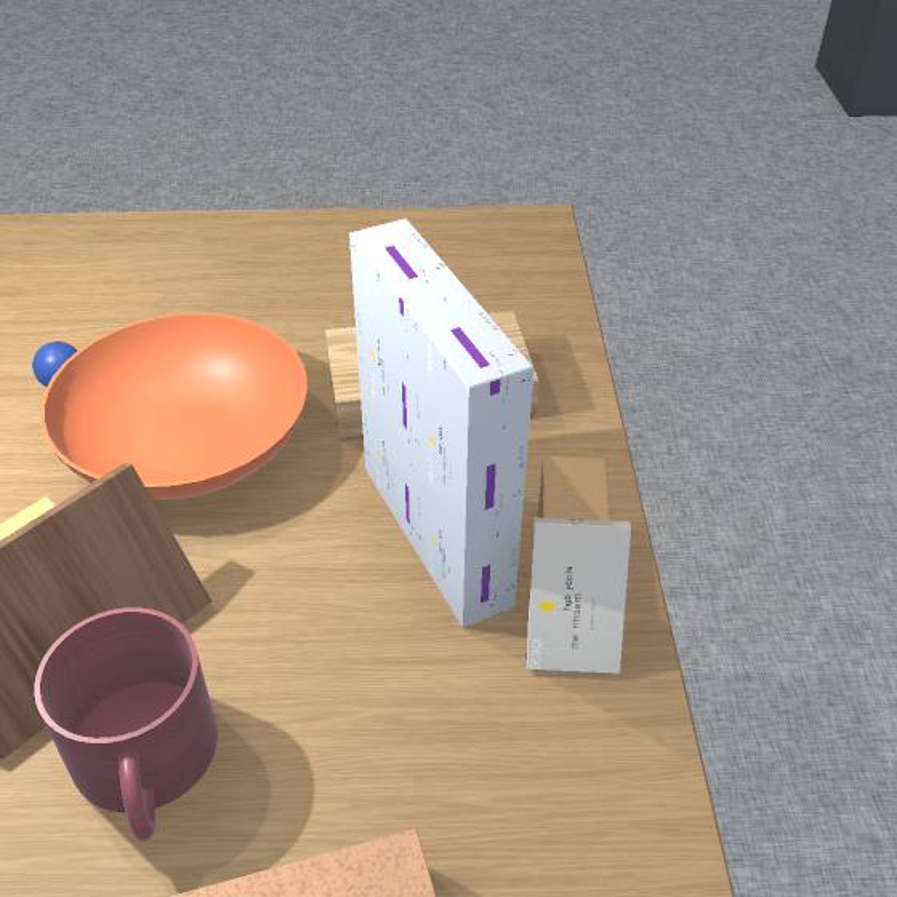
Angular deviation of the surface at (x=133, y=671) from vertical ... 0 degrees
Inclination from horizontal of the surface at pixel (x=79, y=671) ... 90 degrees
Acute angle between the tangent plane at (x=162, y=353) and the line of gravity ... 41 degrees
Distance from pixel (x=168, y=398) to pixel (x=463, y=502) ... 34.3 centimeters
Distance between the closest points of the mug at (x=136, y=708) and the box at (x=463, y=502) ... 16.8 centimeters
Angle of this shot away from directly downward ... 46 degrees
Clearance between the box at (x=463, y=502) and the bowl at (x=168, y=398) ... 4.7 centimeters
